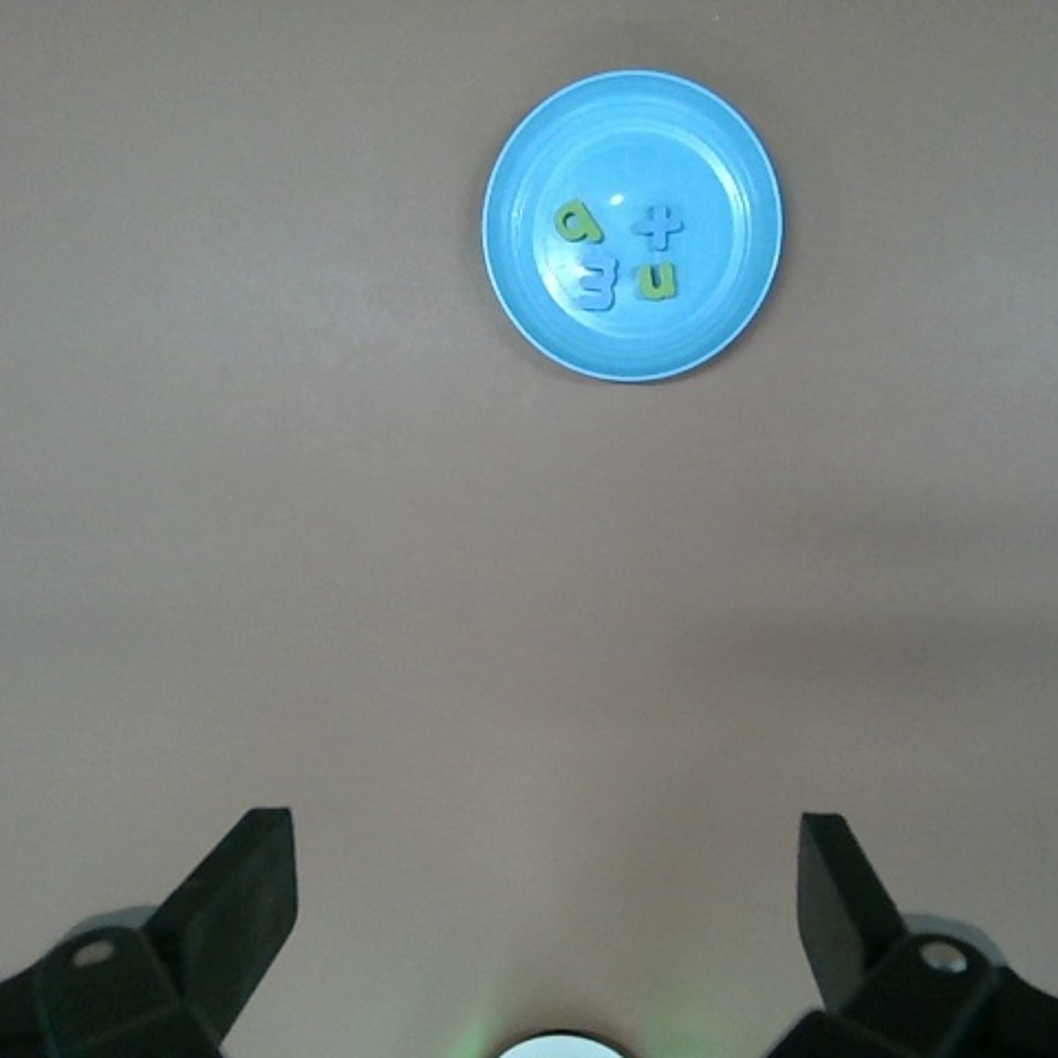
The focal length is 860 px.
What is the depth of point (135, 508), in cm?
63.4
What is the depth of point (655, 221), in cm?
58.2
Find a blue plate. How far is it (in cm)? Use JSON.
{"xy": [715, 155], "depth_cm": 56.8}
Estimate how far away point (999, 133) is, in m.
0.57
